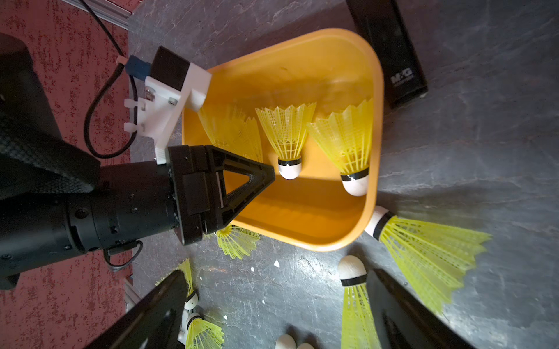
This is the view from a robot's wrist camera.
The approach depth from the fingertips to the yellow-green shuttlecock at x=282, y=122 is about 13 cm.
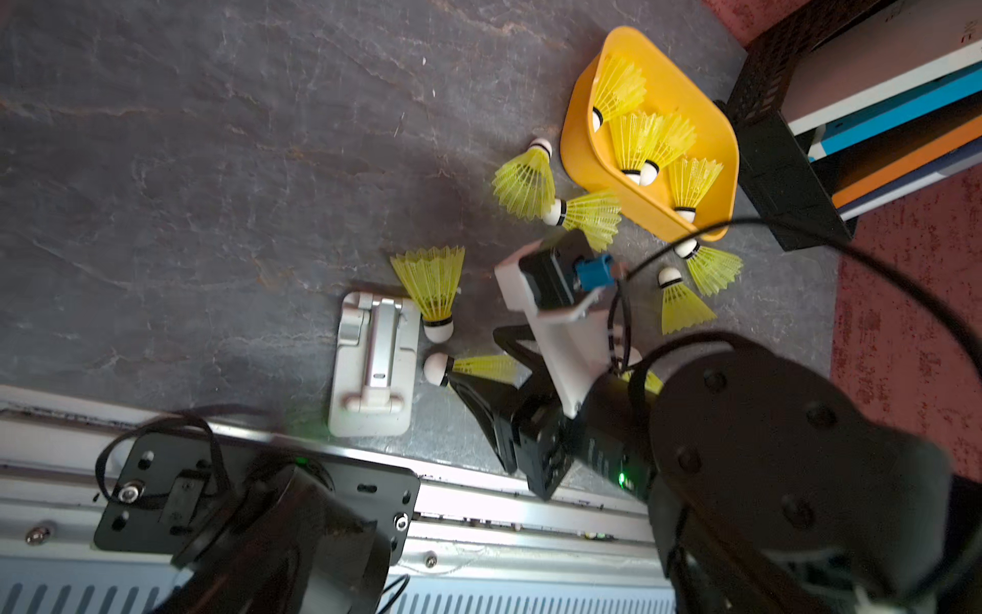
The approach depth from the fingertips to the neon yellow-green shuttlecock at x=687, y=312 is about 31 cm.
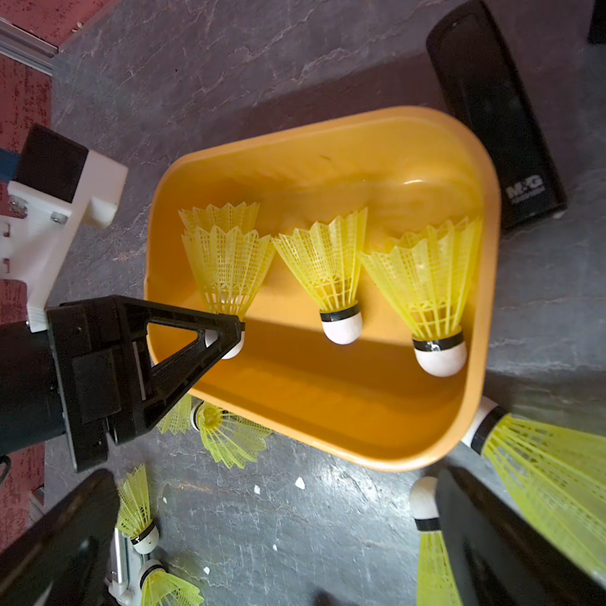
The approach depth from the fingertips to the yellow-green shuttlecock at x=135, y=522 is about 16 cm.
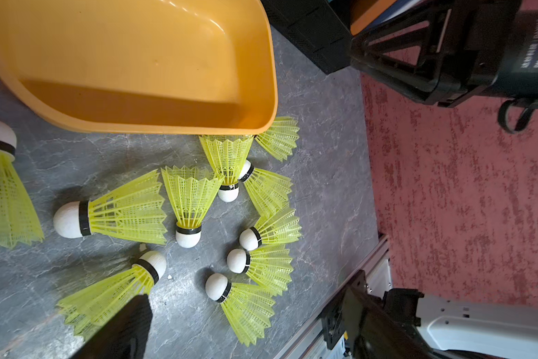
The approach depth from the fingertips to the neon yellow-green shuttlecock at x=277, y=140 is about 25 cm.
